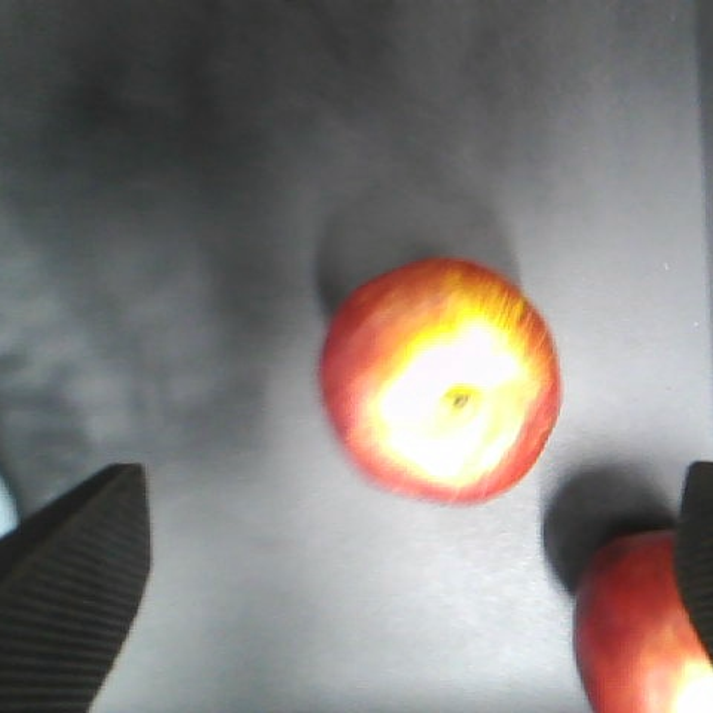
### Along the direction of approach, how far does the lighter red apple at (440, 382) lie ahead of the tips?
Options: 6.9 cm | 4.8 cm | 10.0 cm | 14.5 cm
6.9 cm

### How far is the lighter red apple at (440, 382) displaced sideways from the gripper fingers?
Right: 0.8 cm

